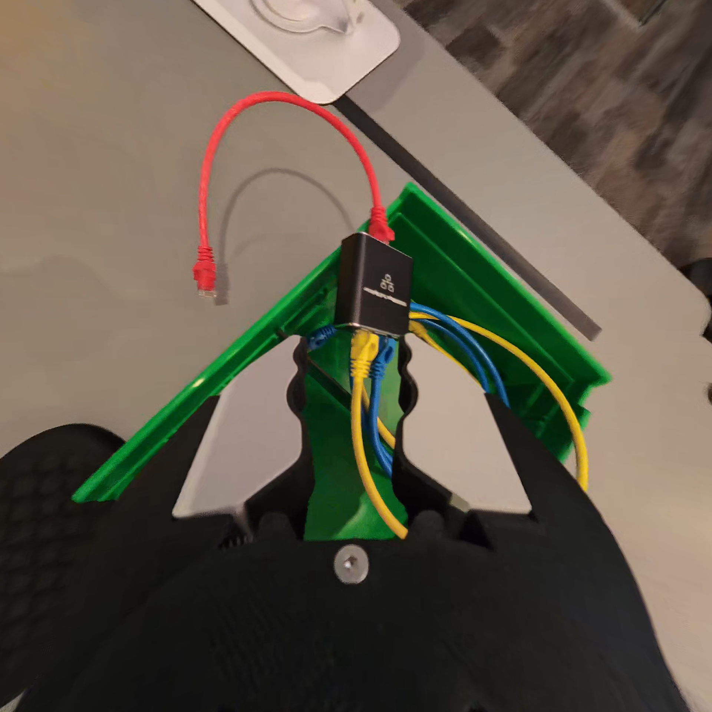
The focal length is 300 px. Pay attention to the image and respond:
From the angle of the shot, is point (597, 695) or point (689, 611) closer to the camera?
point (597, 695)

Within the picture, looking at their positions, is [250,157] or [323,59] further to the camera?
[323,59]

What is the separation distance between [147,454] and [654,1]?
3.164 m

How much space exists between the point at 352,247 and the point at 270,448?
13.9 cm

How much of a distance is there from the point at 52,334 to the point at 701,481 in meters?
0.726

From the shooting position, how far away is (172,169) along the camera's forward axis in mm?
288

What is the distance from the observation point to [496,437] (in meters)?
0.078

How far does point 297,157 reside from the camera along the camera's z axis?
1.039 feet

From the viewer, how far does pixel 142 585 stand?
0.167 ft

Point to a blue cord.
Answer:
[381,369]

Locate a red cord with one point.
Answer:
[283,97]

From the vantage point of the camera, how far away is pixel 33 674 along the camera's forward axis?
199mm

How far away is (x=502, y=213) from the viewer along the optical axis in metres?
0.359

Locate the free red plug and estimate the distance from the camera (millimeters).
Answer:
[204,273], 222 millimeters

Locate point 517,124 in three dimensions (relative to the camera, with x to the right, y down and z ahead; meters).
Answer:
(0.208, -0.299, 0.385)

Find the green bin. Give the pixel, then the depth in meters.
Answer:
(501, 293), 0.236 meters

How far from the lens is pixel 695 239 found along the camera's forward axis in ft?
4.750

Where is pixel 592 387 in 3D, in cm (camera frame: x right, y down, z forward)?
(18.4, 2.5, 23.2)

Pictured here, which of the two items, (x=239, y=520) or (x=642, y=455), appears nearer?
(x=239, y=520)

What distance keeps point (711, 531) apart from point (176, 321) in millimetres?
662

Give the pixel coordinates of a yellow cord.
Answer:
(360,385)

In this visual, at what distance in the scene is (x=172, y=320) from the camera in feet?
0.878

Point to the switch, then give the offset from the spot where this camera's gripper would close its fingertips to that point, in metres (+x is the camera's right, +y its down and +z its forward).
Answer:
(372,285), offset (0.011, -0.036, 0.037)
